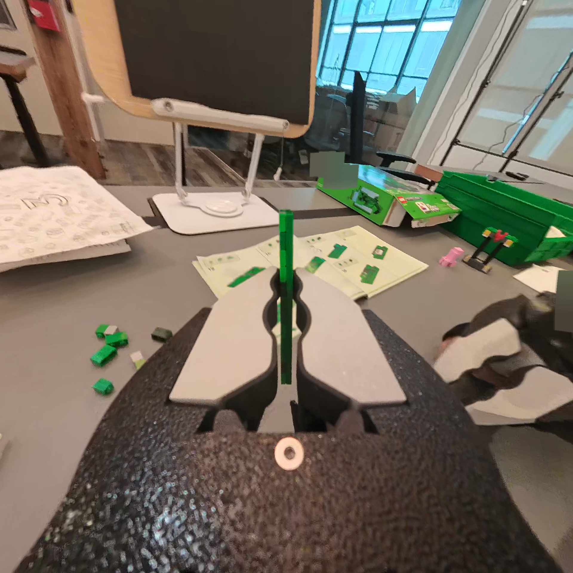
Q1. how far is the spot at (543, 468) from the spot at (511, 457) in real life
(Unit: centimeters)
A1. 2.7 cm

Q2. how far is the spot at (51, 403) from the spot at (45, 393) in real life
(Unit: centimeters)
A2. 1.1 cm

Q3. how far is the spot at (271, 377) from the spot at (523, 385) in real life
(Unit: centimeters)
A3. 21.7 cm

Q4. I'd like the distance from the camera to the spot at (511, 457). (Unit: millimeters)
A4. 215 mm

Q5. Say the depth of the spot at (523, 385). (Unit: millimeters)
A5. 180 mm

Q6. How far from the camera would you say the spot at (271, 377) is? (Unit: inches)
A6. 2.8 in

